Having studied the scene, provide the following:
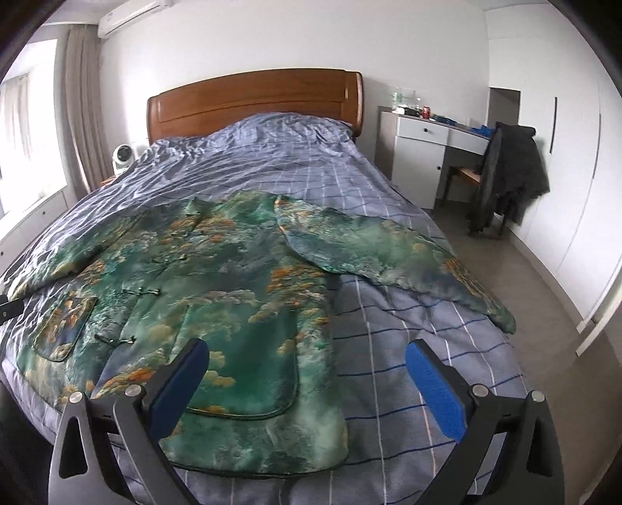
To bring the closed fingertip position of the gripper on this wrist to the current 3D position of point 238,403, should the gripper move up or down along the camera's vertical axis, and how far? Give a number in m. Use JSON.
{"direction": "down", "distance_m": 0.082}

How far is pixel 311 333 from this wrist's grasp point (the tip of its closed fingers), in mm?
119

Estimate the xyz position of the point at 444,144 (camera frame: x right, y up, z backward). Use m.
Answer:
(0.981, 0.894, -1.328)

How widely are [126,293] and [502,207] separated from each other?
2.032 meters

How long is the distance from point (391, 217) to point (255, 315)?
14.77 inches

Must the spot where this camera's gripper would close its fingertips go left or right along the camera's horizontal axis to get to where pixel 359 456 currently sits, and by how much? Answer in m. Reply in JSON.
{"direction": "right", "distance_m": 0.046}

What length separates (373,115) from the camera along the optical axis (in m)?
1.626

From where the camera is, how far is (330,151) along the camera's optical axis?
1.119m

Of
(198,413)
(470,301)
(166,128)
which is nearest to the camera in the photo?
(198,413)

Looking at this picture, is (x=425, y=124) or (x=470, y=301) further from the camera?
(x=425, y=124)

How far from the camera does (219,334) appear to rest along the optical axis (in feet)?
0.770

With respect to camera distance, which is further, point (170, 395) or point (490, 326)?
point (490, 326)

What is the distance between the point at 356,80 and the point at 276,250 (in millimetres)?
1757

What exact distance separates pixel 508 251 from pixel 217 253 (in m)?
1.947

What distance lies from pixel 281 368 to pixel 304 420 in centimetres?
5.8

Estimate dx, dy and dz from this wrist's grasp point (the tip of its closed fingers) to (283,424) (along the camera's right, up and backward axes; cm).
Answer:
(-2.1, -9.2, -3.8)

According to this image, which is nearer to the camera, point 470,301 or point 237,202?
point 470,301

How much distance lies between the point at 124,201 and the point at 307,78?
4.947ft

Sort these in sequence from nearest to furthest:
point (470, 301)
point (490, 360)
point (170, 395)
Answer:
point (170, 395), point (490, 360), point (470, 301)

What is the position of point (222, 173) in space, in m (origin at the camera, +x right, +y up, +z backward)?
(-0.338, 0.383, -0.858)

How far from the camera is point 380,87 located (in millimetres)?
1467

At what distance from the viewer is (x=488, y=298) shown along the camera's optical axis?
0.915ft

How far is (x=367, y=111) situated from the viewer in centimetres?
160.9

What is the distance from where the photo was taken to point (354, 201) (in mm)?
561

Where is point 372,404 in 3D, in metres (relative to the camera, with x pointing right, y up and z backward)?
(0.065, -0.135, -0.205)

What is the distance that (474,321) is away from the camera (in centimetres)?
26.5

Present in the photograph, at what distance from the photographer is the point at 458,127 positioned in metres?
1.345
